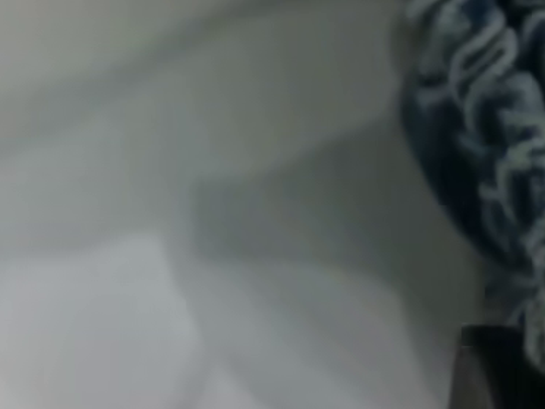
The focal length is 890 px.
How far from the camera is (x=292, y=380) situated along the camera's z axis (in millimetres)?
210

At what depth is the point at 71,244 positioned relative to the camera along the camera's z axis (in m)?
0.18

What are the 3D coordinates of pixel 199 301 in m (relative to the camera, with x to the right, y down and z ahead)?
(-0.016, 0.021, 0.193)

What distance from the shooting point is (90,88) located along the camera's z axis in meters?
0.17

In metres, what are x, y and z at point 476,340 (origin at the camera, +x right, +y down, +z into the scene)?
(0.028, 0.019, 0.126)

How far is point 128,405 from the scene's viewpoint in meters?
0.20

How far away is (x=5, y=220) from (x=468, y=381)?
9.4cm

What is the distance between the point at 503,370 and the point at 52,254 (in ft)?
0.31

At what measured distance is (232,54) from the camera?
176mm

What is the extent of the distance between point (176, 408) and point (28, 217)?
0.06 metres

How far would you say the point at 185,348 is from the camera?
196 millimetres

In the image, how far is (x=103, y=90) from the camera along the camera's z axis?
0.17 metres

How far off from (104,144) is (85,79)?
13 mm

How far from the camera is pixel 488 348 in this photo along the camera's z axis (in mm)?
123

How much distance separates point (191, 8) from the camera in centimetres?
17.0

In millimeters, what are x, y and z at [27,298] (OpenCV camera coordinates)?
(-49, 19, 178)
